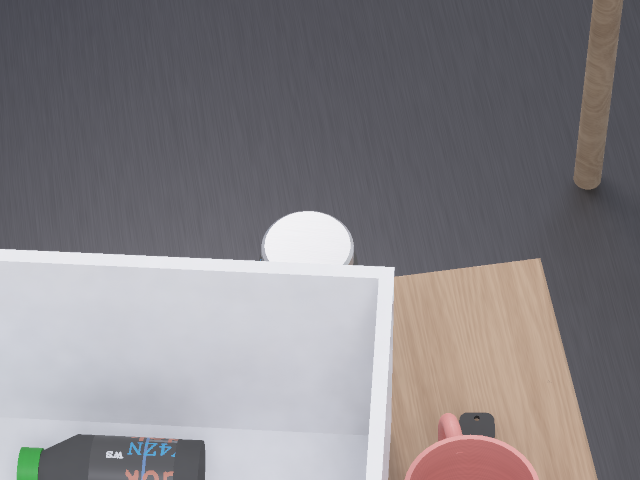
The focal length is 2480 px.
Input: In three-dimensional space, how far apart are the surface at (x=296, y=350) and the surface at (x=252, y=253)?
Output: 0.98 meters.
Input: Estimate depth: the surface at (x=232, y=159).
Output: 2.56 meters.
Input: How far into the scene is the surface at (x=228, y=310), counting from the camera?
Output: 1.48 meters.
